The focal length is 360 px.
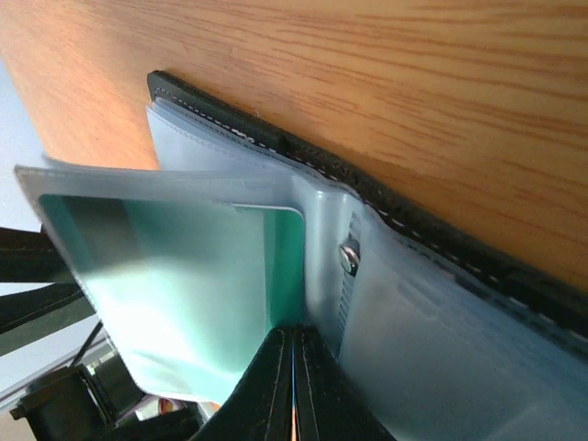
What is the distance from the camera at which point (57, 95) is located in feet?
0.791

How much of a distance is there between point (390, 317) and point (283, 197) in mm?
28

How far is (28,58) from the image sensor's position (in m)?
0.267

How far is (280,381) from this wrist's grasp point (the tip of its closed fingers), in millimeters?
29

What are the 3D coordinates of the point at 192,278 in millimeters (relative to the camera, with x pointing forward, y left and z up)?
(93, 26, -16)

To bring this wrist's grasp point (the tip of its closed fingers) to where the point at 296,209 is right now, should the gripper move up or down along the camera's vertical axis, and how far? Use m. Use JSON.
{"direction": "up", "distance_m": 0.035}

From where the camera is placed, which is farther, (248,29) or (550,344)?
(248,29)

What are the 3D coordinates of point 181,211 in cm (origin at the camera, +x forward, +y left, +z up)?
(7.6, 2.3, 0.1)

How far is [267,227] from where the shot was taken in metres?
0.075

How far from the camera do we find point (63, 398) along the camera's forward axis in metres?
0.374

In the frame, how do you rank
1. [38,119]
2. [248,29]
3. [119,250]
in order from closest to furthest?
[248,29] < [119,250] < [38,119]

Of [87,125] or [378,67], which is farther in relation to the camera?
[87,125]

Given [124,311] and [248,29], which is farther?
[124,311]

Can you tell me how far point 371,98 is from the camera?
0.169 ft

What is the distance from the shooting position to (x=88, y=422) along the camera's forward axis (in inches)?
14.85

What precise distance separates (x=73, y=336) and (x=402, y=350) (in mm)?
799

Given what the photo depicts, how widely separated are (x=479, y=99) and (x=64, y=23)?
180 mm

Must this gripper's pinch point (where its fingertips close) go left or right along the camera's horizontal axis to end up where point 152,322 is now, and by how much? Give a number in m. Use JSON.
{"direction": "left", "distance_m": 0.042}

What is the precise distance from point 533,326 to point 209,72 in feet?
0.252

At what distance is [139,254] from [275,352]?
0.135ft

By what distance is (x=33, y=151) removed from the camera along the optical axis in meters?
0.532

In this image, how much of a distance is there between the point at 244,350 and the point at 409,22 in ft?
0.300

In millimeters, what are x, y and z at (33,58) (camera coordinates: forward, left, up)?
(250, 180, 111)

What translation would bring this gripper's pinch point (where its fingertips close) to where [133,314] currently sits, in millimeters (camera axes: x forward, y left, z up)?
(9, 47, 6)

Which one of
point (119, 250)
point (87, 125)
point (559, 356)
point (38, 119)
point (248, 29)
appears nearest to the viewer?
point (559, 356)

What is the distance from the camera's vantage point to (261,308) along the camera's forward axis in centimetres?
9.1

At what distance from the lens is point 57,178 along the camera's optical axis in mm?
67
